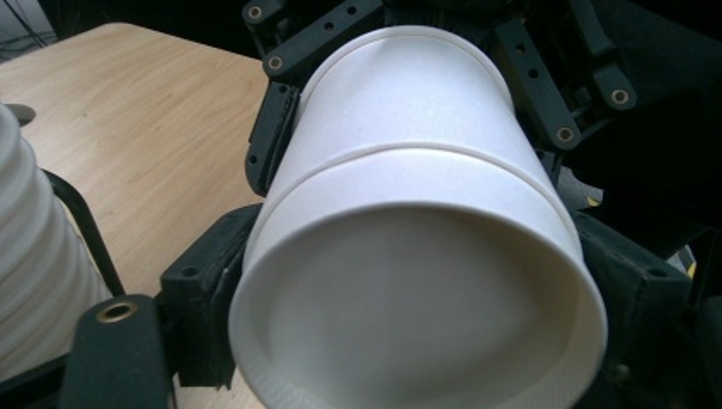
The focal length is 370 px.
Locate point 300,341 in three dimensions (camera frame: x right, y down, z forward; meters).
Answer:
(-0.012, 0.027, 0.073)

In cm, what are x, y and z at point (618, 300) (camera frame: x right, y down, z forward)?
(4.6, 1.7, 6.4)

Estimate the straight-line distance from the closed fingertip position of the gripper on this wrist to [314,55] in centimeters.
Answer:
6.5

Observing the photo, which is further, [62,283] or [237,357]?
[62,283]

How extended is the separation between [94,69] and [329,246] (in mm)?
504

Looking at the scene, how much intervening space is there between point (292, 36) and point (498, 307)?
0.110 meters

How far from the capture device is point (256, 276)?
6.2cm

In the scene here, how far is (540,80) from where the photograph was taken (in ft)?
0.393

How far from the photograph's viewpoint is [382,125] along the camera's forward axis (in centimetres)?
6.7

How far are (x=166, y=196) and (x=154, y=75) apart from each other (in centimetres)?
21.3

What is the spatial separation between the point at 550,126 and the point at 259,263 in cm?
10.2

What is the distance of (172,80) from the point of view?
1.432 ft

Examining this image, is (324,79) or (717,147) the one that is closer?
(324,79)

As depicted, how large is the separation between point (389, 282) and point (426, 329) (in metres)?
0.014

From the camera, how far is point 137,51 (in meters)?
0.471

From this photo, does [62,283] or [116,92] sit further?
[116,92]

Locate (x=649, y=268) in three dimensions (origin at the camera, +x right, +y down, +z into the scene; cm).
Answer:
(4.9, 1.1, 6.1)

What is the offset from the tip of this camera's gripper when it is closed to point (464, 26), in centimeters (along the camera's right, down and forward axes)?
(2.6, -6.9, 1.6)

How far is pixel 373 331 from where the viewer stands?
0.232ft

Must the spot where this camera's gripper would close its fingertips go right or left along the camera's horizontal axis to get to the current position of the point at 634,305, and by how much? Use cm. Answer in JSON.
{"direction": "right", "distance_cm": 3.6}

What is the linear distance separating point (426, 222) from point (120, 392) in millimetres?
48

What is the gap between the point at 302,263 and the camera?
6.4 cm

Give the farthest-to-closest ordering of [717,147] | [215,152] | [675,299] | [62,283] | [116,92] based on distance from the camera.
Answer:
1. [116,92]
2. [215,152]
3. [717,147]
4. [62,283]
5. [675,299]

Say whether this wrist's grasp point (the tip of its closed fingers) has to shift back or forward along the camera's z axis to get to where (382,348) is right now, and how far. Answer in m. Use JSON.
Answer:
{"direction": "back", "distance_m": 0.040}

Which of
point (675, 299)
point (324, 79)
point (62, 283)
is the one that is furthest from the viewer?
point (62, 283)

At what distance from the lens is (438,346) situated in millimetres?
72

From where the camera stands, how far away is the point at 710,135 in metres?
0.272
